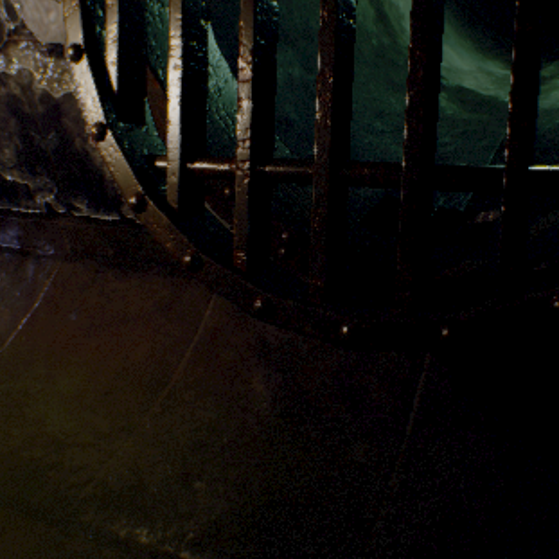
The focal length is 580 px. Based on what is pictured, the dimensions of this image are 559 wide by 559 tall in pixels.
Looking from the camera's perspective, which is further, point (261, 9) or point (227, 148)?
point (227, 148)

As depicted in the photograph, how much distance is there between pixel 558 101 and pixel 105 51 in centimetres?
360

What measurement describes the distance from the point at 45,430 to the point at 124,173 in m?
1.54

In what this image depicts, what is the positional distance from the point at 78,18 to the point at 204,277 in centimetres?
110

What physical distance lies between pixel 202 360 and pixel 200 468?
0.61m

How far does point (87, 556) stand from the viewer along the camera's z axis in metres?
2.55

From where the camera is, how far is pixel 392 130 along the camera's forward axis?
382 cm

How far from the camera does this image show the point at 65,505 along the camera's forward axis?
2.64 metres

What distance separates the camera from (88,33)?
220cm

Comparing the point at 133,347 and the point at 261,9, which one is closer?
the point at 261,9

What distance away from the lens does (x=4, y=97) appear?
3688 millimetres

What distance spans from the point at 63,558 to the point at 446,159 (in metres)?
2.93

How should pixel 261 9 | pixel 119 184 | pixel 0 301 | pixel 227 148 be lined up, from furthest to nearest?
pixel 0 301 > pixel 227 148 > pixel 119 184 > pixel 261 9

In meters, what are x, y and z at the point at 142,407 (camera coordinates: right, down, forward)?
(-0.65, 0.62, 3.00)

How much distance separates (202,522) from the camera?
7.89 ft

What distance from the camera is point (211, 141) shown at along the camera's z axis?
278 cm

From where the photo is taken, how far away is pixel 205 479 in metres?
2.57

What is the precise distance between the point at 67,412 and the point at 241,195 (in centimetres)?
174

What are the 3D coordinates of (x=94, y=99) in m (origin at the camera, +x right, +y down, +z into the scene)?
(-0.68, -0.68, 2.20)

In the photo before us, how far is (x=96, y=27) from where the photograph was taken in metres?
2.23

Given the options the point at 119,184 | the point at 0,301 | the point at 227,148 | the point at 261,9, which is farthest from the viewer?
the point at 0,301

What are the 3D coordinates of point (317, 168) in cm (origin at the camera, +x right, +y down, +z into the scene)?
(13, -36, 183)

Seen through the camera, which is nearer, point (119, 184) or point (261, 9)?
point (261, 9)
